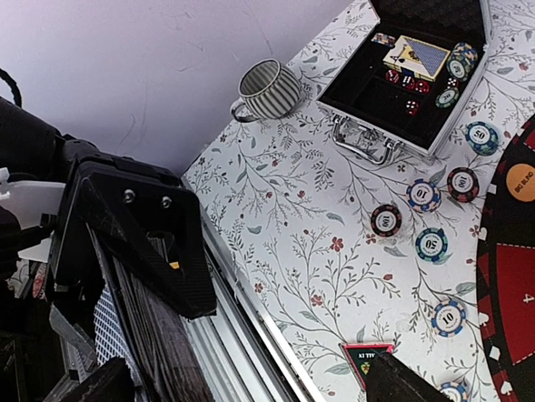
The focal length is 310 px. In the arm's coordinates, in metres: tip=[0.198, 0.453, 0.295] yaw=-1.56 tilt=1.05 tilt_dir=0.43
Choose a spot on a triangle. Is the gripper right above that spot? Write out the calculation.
Triangle: at (360, 354)
Going straight down, the gripper lands at: (393, 354)
Gap right in the picture ≈ -0.040 m
Gap up in the picture ≈ 0.005 m
Picture right, in the arm's axes = (cos(yaw), sin(yaw)) = (cos(-1.56), sin(-1.56)) = (0.011, -1.000)
Picture up, in the arm's axes = (-sin(yaw), cos(yaw)) = (1.000, 0.011)
Move = gap right · picture right + gap up · picture up = -0.040 · (0.011, -1.000) + 0.005 · (1.000, 0.011) = (0.005, 0.040) m
New position = tip + move = (0.198, 0.453) + (0.005, 0.040) = (0.203, 0.493) m
Length of the move = √(0.005² + 0.040²) = 0.040 m
Lined up (within 0.02 m)? 0.040 ≥ 0.02, so no
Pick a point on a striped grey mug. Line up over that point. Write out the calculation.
Striped grey mug: at (269, 88)
Going straight down, the gripper lands at: (393, 354)
Gap right in the picture ≈ -0.089 m
Gap up in the picture ≈ 0.393 m
Picture right, in the arm's axes = (cos(yaw), sin(yaw)) = (cos(-1.56), sin(-1.56)) = (0.011, -1.000)
Picture up, in the arm's axes = (-sin(yaw), cos(yaw)) = (1.000, 0.011)
Move = gap right · picture right + gap up · picture up = -0.089 · (0.011, -1.000) + 0.393 · (1.000, 0.011) = (0.392, 0.093) m
New position = tip + move = (0.198, 0.453) + (0.392, 0.093) = (0.590, 0.546) m
Length of the move = √(0.392² + 0.093²) = 0.403 m
Lined up before moving (within 0.02 m)? 0.403 ≥ 0.02, so no
